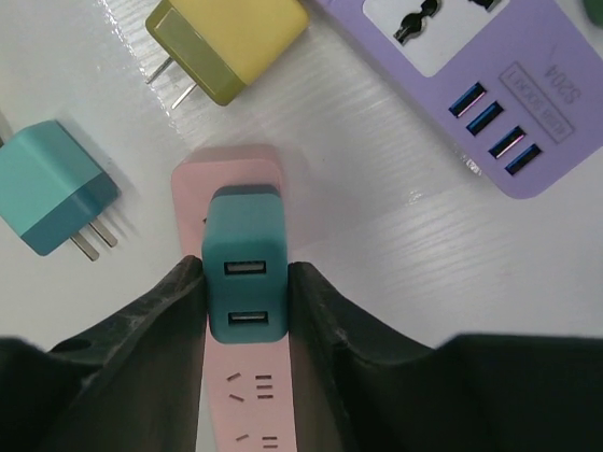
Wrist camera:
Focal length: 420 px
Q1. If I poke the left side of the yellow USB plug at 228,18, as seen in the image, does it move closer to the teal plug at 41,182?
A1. no

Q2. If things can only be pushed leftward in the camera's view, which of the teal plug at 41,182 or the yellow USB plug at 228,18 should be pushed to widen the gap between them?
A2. the teal plug

